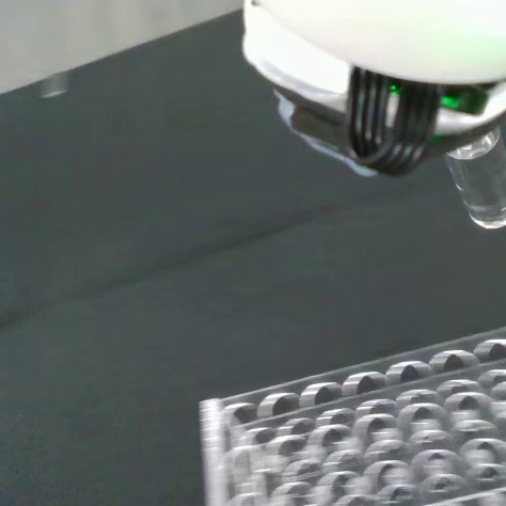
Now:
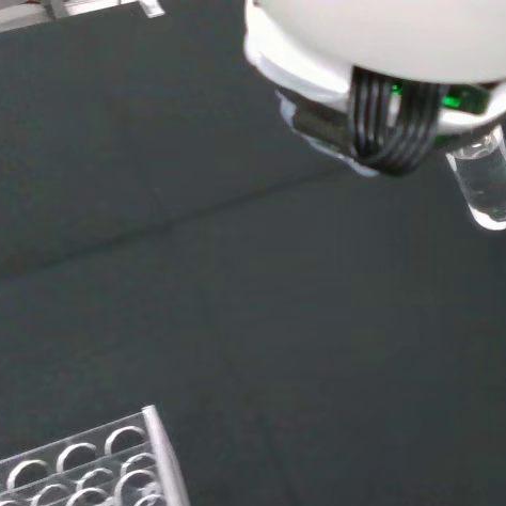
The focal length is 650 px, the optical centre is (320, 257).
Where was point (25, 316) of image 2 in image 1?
[461, 218]
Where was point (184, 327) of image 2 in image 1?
out of view
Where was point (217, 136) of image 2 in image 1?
out of view
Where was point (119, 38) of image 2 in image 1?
out of view
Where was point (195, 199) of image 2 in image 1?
out of view
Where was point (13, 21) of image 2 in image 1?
out of view
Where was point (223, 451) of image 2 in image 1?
out of view
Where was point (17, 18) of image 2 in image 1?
out of view
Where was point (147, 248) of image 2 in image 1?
out of view
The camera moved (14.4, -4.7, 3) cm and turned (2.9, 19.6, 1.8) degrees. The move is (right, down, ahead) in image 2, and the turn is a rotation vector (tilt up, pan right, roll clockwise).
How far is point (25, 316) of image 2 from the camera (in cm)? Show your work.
In image 1: (461, 218)
Lens distortion: small
Without the rotation = (461, 218) rotated by (-2.9, -19.6, -1.8) degrees = (235, 251)
Shift in x = 235 − 25 = 210 px
Pixels from centre = 235 − 320 = -85 px
Depth = (focal length × move right − pixels from centre × move ahead) ÷ shift = (650 × 14.4 − (-85) × 3) ÷ 210 = (9360 − (-255)) ÷ 210 = 9615 ÷ 210 = 45.8 cm
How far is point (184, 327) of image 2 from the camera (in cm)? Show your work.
In image 1: out of view, so can't triangulate
Depth by eye ≈ 46.2 cm
